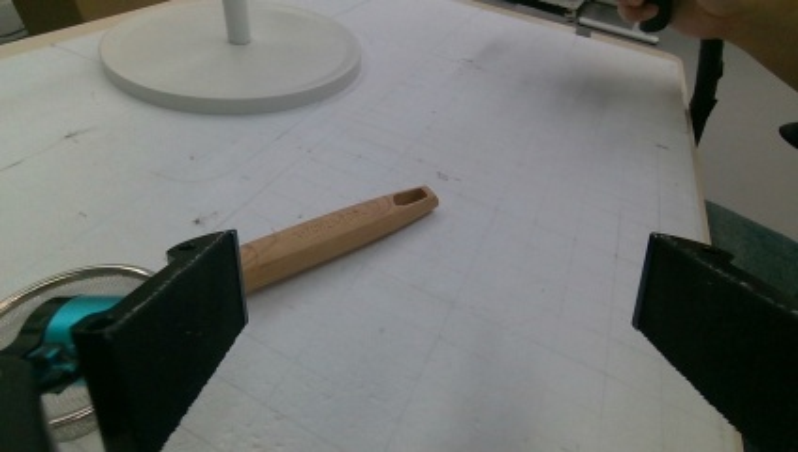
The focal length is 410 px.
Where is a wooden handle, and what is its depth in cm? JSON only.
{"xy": [283, 253], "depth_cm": 18.1}
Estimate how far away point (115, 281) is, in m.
0.177
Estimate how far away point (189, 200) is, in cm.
22.2
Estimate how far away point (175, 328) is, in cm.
7.0
